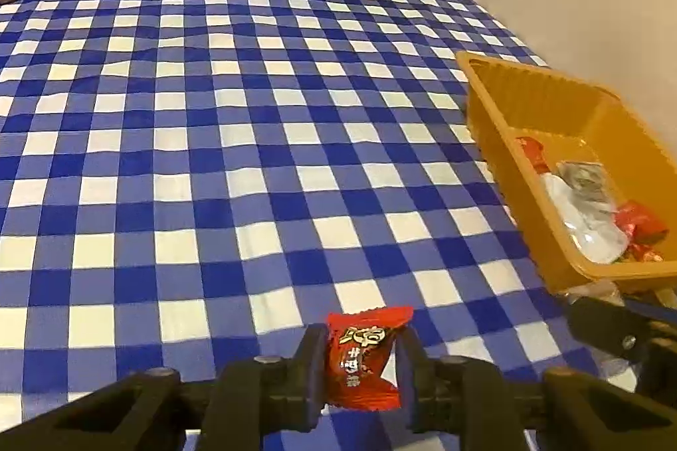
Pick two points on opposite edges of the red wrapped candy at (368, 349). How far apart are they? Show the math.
Real size ~ 3.2 cm
Edges: (368, 412), (369, 309)
Size in pixels = sqrt((369 - 368)**2 + (412 - 309)**2) = 103 px
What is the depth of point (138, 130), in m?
0.371
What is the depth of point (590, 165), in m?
0.446
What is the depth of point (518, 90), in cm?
48.0
